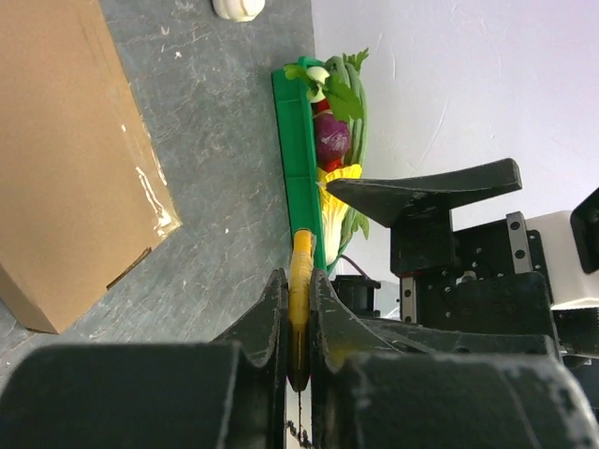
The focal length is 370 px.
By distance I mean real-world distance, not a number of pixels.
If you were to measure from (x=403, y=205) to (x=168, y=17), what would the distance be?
0.30m

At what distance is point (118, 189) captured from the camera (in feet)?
0.85

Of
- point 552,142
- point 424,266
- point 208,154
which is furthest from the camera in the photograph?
point 552,142

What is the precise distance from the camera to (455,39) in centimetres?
75.8

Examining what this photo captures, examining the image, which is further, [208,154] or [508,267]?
[208,154]

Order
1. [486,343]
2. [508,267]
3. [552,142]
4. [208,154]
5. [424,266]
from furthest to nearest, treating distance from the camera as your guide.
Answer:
[552,142]
[208,154]
[424,266]
[508,267]
[486,343]

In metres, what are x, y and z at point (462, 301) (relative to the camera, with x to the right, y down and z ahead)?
(0.101, 0.049, 0.234)

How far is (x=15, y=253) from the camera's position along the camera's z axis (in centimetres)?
19.7

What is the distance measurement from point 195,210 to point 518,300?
31.2 cm

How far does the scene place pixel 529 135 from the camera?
776 millimetres

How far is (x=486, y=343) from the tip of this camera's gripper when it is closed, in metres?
0.11

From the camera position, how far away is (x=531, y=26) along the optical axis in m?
0.71

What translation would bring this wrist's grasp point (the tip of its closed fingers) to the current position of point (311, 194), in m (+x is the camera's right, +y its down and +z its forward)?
(0.012, -0.071, 0.463)

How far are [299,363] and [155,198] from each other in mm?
218

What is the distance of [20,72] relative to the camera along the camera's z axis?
7.78 inches

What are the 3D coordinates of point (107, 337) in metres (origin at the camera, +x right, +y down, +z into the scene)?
(-0.158, 0.089, 0.289)

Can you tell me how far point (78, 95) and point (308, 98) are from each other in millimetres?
338

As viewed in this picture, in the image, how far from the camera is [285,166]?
2.037 ft

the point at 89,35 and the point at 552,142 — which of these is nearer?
the point at 89,35

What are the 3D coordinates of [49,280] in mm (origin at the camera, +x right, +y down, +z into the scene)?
(-150, 32, 213)

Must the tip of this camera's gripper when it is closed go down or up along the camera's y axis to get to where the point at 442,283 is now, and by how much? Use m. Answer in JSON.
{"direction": "down", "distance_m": 0.021}

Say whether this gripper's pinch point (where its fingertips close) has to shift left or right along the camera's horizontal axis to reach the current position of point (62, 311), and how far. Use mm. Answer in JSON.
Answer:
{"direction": "left", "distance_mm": 145}

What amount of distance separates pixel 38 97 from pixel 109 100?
0.05 m

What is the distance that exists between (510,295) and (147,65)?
13.52 inches

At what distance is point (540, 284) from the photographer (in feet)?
0.67

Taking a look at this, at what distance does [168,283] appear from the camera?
0.36 m
